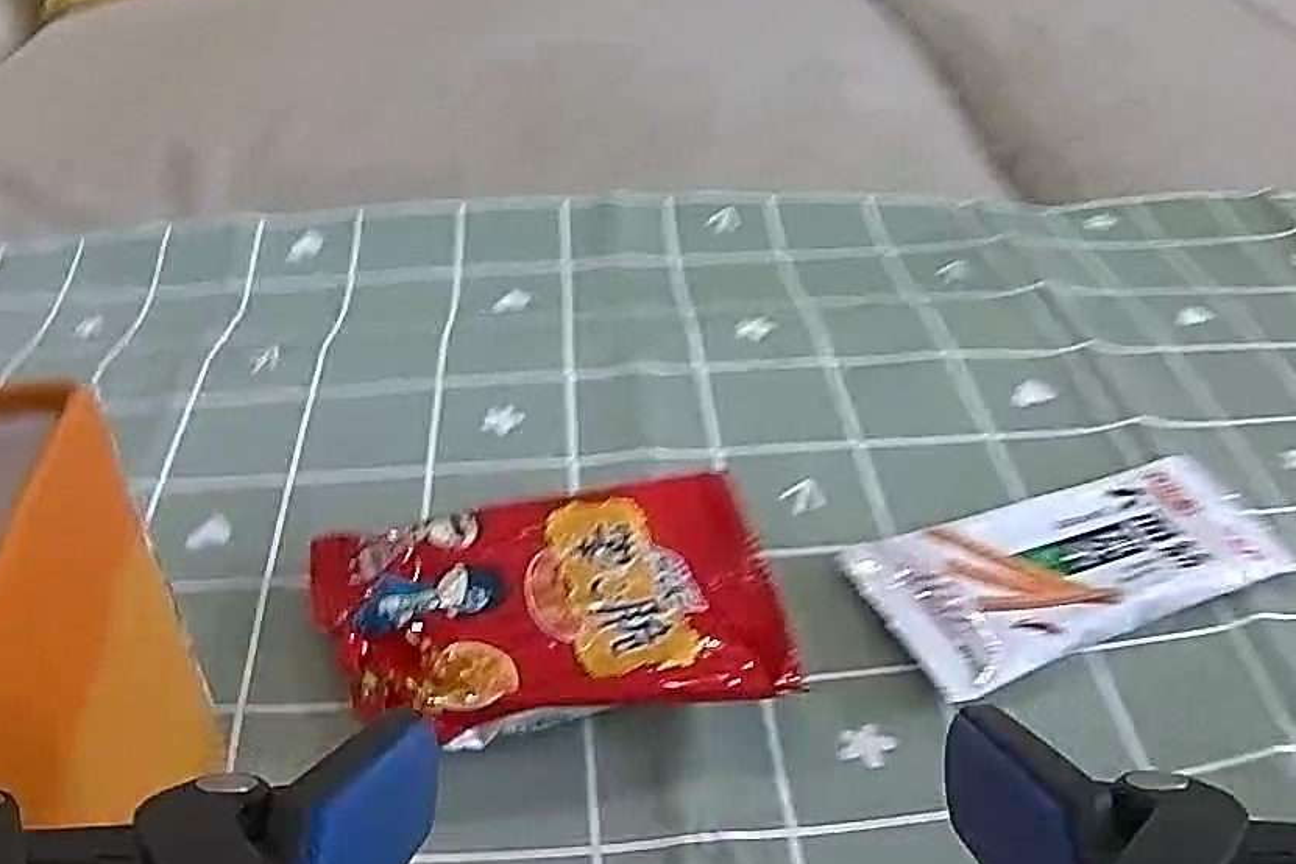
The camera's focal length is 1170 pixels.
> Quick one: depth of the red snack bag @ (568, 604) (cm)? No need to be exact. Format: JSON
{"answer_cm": 30}
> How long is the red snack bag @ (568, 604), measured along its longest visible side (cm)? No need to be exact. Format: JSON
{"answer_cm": 11}
